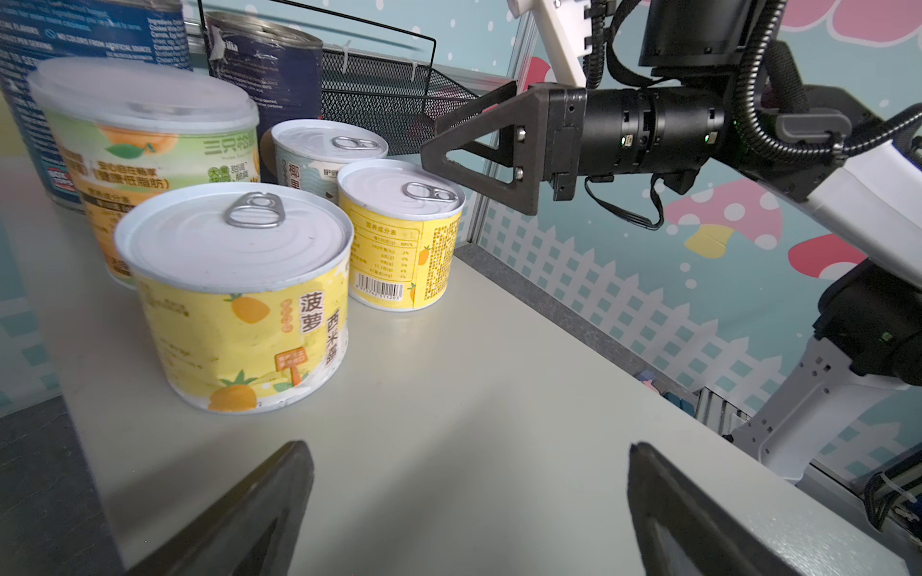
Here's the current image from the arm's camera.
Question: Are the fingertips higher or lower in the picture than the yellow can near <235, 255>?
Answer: lower

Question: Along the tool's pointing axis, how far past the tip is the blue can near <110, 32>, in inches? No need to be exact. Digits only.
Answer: 5

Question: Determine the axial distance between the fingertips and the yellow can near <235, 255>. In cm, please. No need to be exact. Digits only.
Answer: 4

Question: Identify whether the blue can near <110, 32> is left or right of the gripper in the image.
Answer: left

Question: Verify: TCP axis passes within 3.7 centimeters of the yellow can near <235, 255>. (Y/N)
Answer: N

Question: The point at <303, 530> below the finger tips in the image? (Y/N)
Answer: Y

